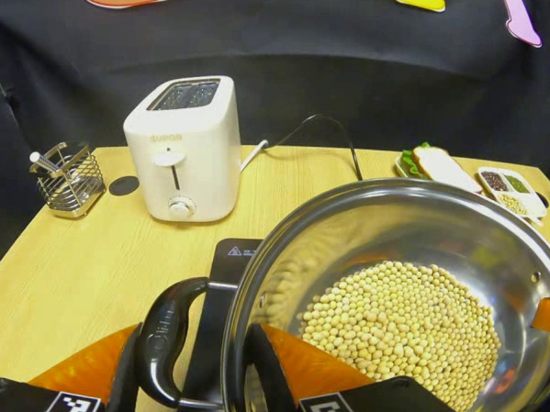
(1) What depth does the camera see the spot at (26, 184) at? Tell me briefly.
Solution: The spot at (26, 184) sits about 20.1 inches away.
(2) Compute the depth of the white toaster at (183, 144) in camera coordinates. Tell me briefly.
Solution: I'd say 11.1 inches.
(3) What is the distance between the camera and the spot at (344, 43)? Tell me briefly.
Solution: Looks like 18.7 inches.
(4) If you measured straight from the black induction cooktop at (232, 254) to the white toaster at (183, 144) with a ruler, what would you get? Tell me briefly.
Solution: I get 5.4 inches.
